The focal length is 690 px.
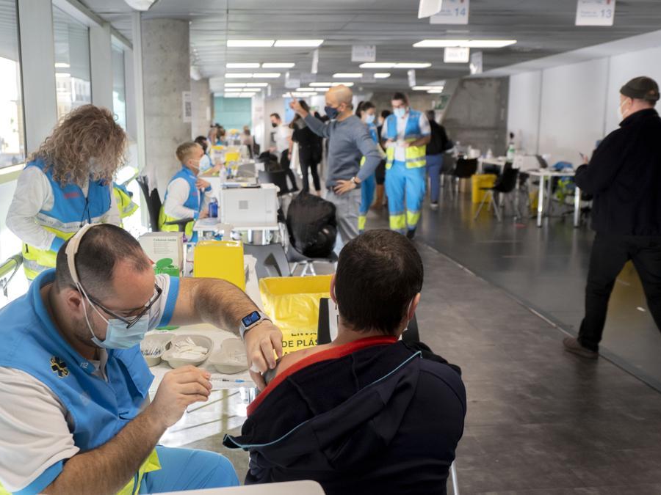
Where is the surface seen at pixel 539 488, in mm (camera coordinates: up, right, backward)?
(-1042, 904, -2986)

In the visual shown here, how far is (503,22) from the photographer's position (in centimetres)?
870

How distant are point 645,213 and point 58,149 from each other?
321 cm

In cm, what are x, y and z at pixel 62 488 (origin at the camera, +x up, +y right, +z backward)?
(-45, -50, -130)

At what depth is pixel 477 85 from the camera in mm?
19271

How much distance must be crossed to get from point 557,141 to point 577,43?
15.1 feet

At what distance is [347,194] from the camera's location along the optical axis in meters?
6.48

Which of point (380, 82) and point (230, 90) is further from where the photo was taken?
point (230, 90)

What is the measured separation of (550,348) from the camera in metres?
4.77

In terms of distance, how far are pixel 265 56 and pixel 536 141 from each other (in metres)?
7.22

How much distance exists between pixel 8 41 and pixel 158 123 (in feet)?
11.2

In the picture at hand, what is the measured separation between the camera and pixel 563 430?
3.54 metres

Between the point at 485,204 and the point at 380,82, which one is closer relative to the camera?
the point at 485,204

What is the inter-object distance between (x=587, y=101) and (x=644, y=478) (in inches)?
490

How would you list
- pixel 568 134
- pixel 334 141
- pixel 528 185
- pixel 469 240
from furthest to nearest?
1. pixel 568 134
2. pixel 528 185
3. pixel 469 240
4. pixel 334 141

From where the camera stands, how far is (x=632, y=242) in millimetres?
4059

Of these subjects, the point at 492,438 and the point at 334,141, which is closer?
the point at 492,438

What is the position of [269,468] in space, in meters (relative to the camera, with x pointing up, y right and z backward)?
(-0.48, -0.13, -1.49)

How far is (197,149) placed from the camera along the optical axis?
19.9 ft

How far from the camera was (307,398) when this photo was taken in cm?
140

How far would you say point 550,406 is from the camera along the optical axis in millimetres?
3830

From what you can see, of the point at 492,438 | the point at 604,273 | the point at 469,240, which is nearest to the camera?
the point at 492,438

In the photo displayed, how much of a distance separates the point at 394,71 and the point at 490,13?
9.35 m
